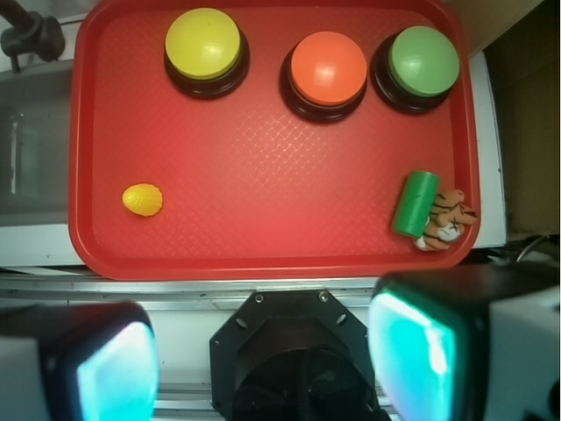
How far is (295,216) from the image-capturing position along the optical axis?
291 mm

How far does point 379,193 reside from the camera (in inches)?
11.62

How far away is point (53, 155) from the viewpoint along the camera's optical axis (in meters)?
0.294

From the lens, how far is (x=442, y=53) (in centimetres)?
26.8

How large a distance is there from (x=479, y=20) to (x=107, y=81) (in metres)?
0.388

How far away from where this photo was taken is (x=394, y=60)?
26.8cm

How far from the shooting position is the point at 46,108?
0.295 metres

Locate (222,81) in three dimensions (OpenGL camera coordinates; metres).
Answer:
(-0.042, 0.128, -0.273)

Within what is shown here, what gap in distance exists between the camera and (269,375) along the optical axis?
0.216 m

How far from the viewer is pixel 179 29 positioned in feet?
0.857

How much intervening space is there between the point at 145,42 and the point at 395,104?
27.0 cm

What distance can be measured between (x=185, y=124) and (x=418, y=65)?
0.773ft

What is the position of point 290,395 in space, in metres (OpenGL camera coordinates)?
(0.018, -0.137, -0.213)

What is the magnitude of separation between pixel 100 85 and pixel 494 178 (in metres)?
0.439

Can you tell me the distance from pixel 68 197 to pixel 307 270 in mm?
245

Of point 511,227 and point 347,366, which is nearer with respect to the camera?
point 347,366

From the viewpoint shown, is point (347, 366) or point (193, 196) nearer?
point (347, 366)

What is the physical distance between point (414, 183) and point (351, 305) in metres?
0.136

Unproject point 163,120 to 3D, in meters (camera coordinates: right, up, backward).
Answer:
(-0.105, 0.096, -0.290)

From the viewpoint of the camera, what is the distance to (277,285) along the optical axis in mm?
286
